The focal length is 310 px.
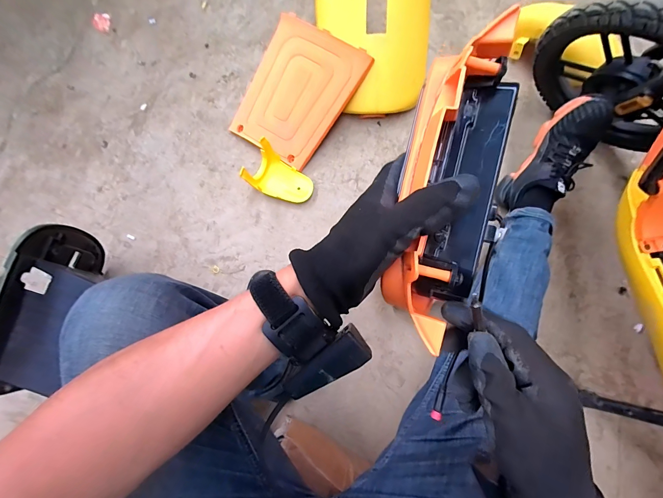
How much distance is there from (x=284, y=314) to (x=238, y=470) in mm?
189

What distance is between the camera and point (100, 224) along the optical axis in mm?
778

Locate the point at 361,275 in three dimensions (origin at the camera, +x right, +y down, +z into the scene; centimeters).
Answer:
(2.1, 1.8, 21.1)

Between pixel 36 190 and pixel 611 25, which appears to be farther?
pixel 36 190

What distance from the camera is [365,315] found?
0.701m

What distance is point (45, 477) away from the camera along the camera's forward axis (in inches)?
6.55

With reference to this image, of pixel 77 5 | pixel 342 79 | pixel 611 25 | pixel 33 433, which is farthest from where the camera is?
pixel 77 5

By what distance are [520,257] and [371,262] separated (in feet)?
1.628

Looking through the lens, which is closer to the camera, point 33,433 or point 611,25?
point 33,433

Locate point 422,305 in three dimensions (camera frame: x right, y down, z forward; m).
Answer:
(0.085, 0.053, 0.292)

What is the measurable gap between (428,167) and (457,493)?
1.190 feet

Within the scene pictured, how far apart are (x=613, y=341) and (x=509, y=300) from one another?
1.186ft

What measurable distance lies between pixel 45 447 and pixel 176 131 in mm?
843

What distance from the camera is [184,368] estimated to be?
0.651 ft

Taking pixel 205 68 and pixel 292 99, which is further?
pixel 205 68

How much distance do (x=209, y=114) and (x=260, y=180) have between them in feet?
0.892

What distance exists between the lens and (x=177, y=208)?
799mm

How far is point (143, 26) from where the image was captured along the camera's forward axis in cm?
95.5

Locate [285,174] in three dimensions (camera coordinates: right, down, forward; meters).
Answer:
(-0.116, -0.188, 0.781)

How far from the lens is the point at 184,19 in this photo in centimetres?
92.5

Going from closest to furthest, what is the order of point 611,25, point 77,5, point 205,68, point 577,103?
point 611,25 < point 577,103 < point 205,68 < point 77,5

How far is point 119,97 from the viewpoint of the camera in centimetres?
86.3

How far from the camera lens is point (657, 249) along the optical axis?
0.504 meters
